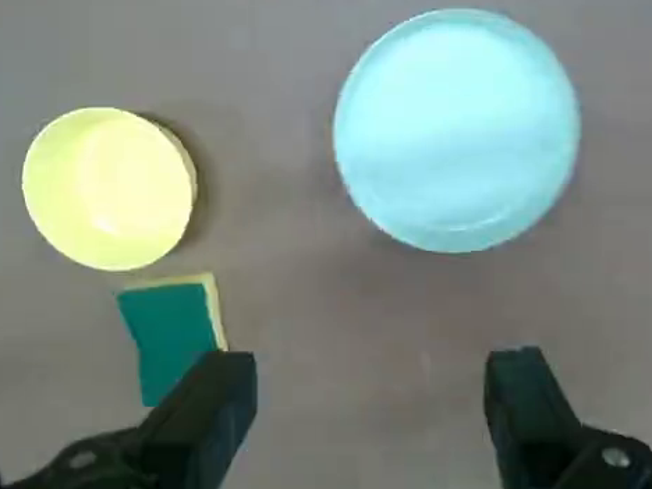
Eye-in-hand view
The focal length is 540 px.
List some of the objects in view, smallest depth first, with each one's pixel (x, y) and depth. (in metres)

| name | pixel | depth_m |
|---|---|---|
| yellow cup | [107, 188] | 0.419 |
| light blue plate | [457, 130] | 0.423 |
| green sponge | [172, 322] | 0.442 |

